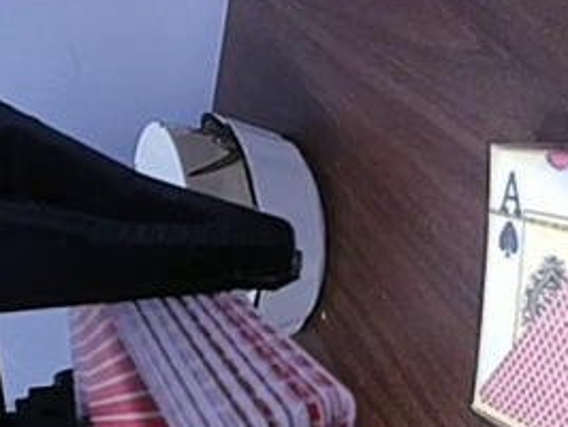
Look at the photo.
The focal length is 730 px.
> For this image, determine the depth of the spot at (x=566, y=141). (in inches) Round it. Tell me briefly.
Roughly 9 inches from the viewpoint.
> How far back from the lens is the spot at (x=50, y=280), in inches? Round it. Tell me briefly.
It's roughly 4 inches from the lens.
> nearer the camera? the spot at (x=526, y=229) or the spot at (x=400, y=338)
Tell me briefly.
That's the spot at (x=526, y=229).
> How far off is the spot at (x=60, y=165) from whoever took this picture, in inches? Round it. Tell me briefly.
6 inches.
> Tell me which of the spot at (x=278, y=133) and the spot at (x=184, y=80) sits nearer to the lens. Tell me briefly.
The spot at (x=278, y=133), I think.
